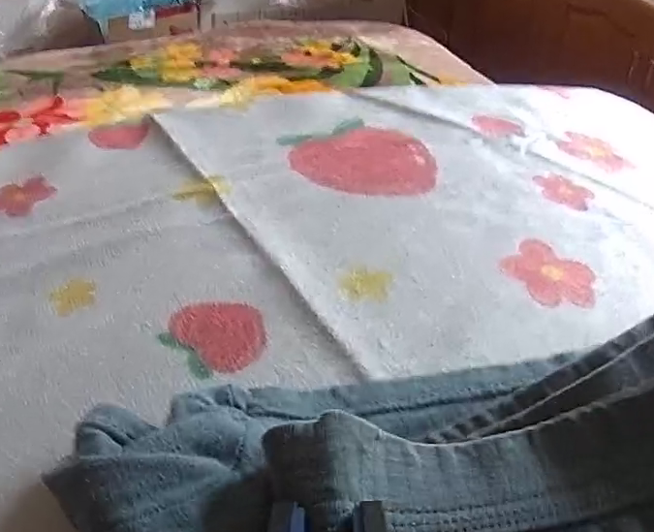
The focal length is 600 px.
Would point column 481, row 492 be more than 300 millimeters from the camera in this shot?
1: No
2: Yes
1: No

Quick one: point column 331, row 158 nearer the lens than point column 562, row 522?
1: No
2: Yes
1: No

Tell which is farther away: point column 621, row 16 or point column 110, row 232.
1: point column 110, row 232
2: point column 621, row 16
2: point column 621, row 16

